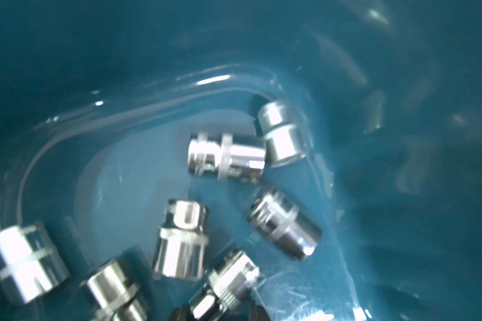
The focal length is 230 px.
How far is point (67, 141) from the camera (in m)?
0.10
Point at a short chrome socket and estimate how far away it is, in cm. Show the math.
Position in the image: (23, 258)
Opposite edges: (6, 228), (42, 294)
Size in the image = √((42 − 6)² + (294 − 228)²) = 75 px
True size ≈ 2.6 cm
Distance = focal length × true size / size in the image = 230 × 2.6 / 75 = 8.0 cm
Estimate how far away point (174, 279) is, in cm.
10.1
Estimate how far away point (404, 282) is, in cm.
9.3
